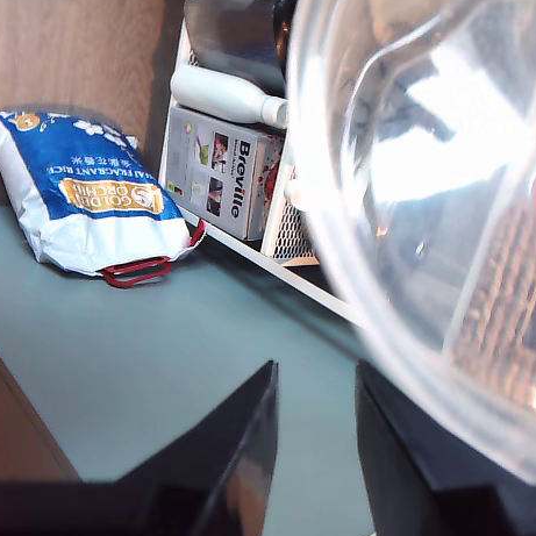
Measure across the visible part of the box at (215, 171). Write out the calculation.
Actual size ≈ 17.5 cm
Endpoints: (203, 217), (230, 123)
Size in the image = √((230 − 203)² + (217 − 123)²) = 98 px
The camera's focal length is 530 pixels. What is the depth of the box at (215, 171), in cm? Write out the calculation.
Depth = focal length × actual size / size in the image = 530 × 17.5 / 98 = 94.6 cm
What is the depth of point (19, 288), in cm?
71.0
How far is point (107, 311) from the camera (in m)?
0.705
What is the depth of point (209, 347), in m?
0.673
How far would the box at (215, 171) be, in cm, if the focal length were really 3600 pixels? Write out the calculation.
Depth = focal length × actual size / size in the image = 3600 × 17.5 / 98 = 642.9 cm
